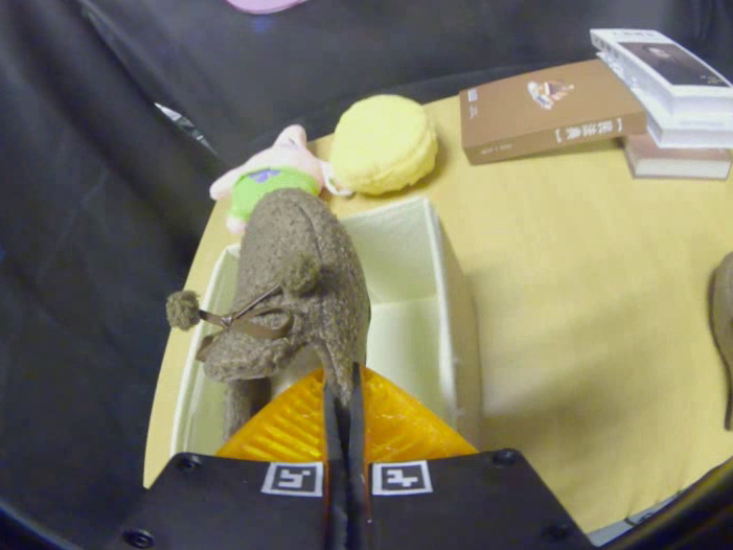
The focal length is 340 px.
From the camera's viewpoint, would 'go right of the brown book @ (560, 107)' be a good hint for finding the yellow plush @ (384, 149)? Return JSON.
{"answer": "no"}
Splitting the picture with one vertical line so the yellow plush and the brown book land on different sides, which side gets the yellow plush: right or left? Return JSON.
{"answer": "left"}
